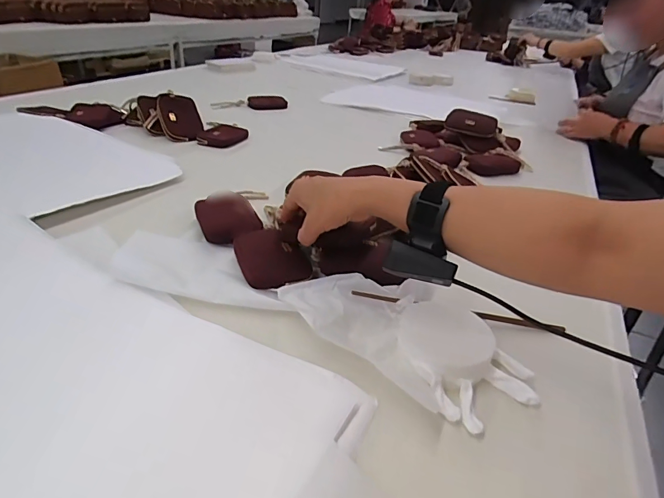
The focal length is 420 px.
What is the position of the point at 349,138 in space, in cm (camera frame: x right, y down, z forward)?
(5.4, -34.0, 129.3)

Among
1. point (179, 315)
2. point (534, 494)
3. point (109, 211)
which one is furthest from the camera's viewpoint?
point (109, 211)

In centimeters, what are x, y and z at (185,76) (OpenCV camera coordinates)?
(-59.1, -69.6, 168.9)

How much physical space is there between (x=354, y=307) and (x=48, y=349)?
328 millimetres

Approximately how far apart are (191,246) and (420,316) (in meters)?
0.314

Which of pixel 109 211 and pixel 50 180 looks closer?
pixel 109 211

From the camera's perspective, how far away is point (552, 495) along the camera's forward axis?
326 millimetres

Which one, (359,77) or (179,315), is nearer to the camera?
(179,315)

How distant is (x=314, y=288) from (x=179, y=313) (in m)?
0.148

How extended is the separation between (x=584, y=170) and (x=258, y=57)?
153.0 centimetres

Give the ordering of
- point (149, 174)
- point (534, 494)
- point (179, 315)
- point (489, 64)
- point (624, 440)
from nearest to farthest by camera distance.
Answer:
point (534, 494), point (624, 440), point (179, 315), point (149, 174), point (489, 64)

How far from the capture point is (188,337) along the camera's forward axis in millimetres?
430

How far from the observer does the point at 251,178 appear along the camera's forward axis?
128.4 centimetres

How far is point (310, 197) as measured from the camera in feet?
1.483

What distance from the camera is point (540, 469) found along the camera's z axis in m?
0.343

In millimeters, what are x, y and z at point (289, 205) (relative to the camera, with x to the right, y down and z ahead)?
(-52, -54, 515)

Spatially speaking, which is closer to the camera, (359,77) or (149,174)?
(149,174)

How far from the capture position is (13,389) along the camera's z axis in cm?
41.8

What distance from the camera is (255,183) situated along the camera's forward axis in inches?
50.67

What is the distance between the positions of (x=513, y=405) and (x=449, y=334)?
0.085 meters

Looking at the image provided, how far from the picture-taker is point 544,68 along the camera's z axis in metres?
2.296

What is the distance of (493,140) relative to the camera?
3.131ft

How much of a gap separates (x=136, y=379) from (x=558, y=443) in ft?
1.276
